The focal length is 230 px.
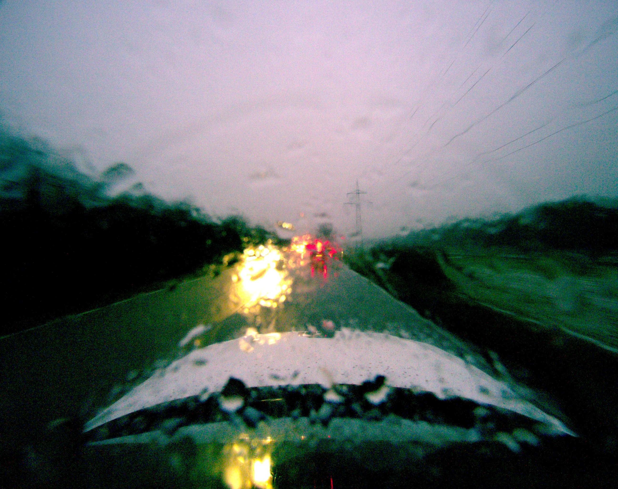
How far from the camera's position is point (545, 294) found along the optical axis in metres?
20.0

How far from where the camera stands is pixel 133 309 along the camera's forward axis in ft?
18.9

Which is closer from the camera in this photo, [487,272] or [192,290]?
[192,290]

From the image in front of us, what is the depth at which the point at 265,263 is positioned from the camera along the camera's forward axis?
16.8 meters

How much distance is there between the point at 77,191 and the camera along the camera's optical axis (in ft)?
34.5

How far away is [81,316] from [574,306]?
25885 millimetres

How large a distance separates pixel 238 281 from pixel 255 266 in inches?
267

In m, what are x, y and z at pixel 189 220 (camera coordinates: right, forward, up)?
(-10.99, 20.55, 1.96)

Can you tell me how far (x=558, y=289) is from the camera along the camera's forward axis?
70.2 ft

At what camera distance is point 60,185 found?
9.61 metres

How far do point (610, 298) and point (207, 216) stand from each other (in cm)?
3562

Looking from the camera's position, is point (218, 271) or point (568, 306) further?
point (568, 306)

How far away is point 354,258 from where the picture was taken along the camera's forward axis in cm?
2039

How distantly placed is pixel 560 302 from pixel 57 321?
88.3 ft

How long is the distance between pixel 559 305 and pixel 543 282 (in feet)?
38.1

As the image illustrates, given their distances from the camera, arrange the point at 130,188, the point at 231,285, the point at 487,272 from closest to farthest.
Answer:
1. the point at 231,285
2. the point at 130,188
3. the point at 487,272

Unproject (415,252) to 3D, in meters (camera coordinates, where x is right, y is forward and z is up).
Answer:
(5.90, 13.39, -0.51)

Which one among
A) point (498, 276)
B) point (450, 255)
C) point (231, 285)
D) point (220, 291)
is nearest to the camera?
point (220, 291)

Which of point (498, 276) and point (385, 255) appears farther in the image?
point (498, 276)

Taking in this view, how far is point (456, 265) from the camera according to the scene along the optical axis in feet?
38.9

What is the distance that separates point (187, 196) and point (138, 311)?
1691 cm

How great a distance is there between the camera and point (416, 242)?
1341 centimetres

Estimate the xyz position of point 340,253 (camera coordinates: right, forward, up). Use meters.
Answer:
(2.87, 24.87, -1.14)
